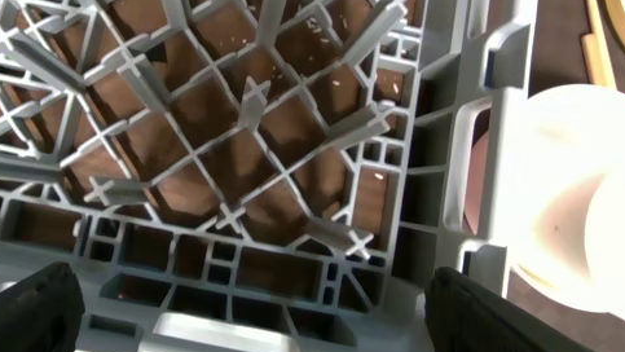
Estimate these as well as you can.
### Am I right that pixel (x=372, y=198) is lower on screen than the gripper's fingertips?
no

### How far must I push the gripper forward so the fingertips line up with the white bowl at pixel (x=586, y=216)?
77 millimetres

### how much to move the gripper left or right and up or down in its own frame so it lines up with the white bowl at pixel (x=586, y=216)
146 millimetres to the right, 38 millimetres down

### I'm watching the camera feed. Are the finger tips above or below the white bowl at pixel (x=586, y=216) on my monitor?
below

